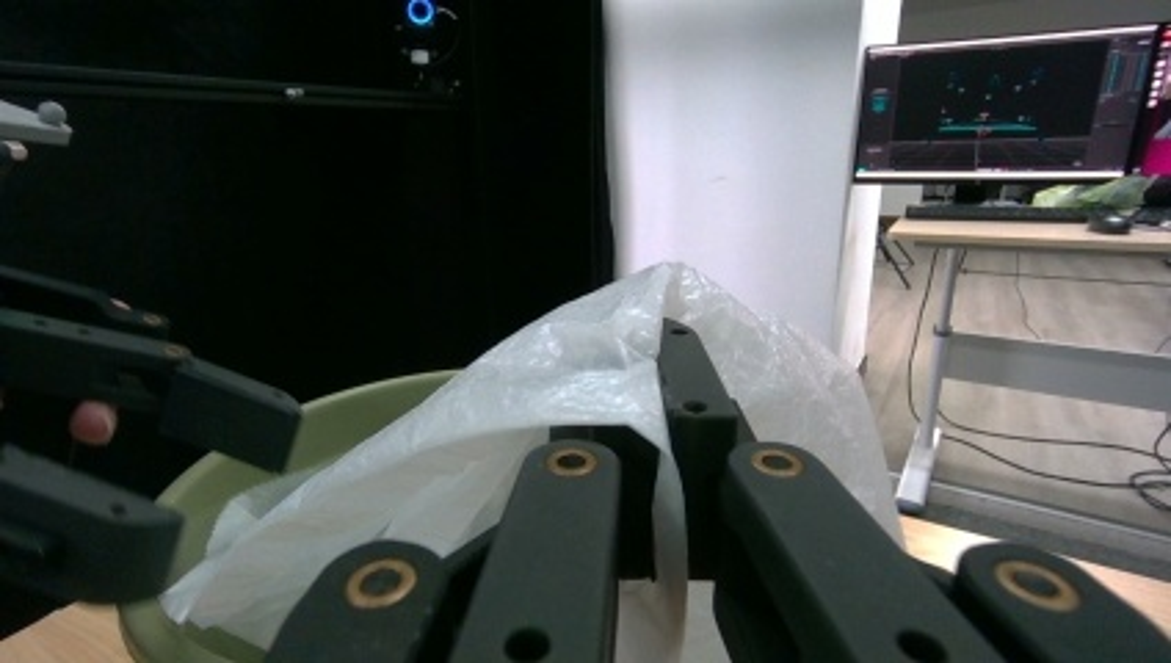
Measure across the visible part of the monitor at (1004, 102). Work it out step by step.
Real size ≈ 34.7 cm
Opposite edges: (1003, 37), (1007, 181)
Size in pixels = √((1007 − 1003)² + (181 − 37)²) = 144 px
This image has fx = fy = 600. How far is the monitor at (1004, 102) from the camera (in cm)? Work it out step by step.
Depth = focal length × real size ÷ size in pixels = 600 × 34.7 ÷ 144 = 144.6 cm
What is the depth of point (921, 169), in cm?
160.1
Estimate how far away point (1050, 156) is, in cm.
148.0
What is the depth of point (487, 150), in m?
1.571
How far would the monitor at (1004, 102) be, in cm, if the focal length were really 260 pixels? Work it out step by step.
Depth = focal length × real size ÷ size in pixels = 260 × 34.7 ÷ 144 = 62.7 cm
